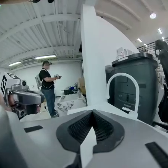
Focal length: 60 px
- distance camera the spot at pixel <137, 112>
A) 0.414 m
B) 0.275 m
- A
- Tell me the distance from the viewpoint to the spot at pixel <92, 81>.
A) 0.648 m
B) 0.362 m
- A
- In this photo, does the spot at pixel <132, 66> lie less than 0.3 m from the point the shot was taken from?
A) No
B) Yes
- A
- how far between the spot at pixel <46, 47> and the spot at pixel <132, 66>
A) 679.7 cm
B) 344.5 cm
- B
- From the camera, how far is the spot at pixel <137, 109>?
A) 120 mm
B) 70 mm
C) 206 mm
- C
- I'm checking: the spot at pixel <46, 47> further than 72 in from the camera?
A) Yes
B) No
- A
